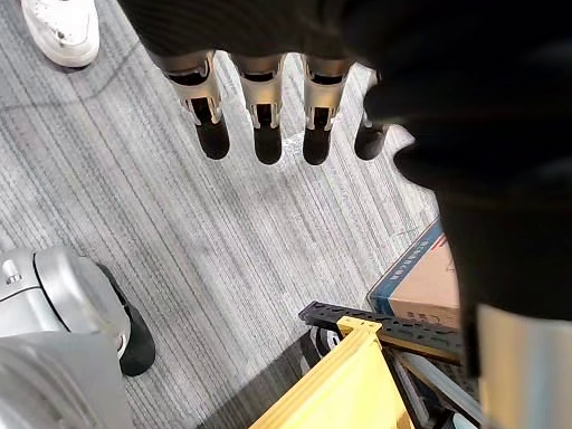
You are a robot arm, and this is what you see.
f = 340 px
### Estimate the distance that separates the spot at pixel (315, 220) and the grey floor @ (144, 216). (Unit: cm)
34.7cm

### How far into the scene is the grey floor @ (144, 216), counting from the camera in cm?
54.1cm

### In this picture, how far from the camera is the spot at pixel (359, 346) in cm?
51.6cm

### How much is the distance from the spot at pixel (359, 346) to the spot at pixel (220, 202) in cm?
33.5cm

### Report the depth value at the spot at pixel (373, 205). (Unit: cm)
83.7cm

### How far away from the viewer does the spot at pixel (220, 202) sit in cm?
61.3cm

